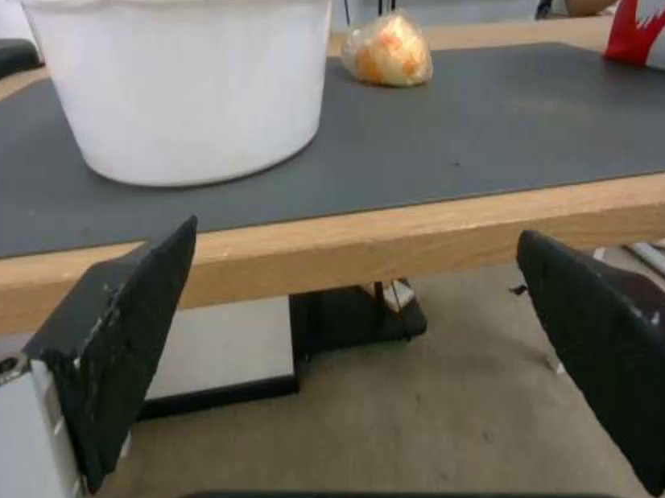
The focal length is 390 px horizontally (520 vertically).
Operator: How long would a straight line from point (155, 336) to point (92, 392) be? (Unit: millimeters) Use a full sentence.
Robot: The segment joining point (155, 336) and point (92, 392) has a length of 26 millimeters.
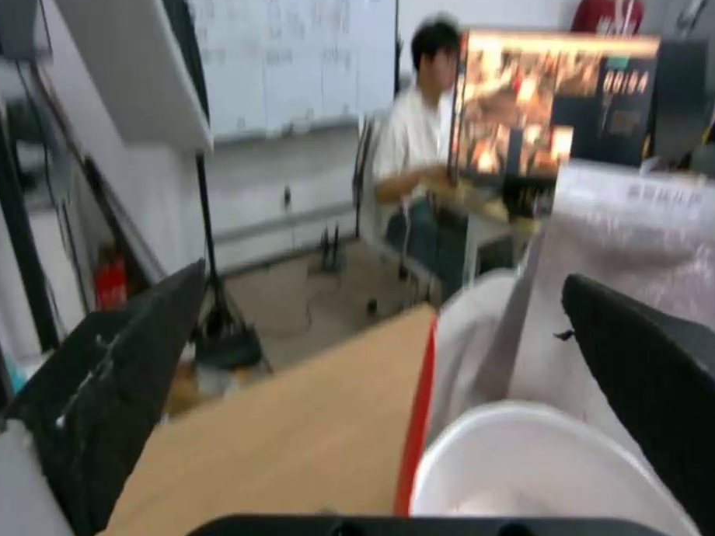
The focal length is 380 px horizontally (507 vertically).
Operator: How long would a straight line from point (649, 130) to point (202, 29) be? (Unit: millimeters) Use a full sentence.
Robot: The segment joining point (649, 130) and point (202, 29) has a length of 2291 millimeters.
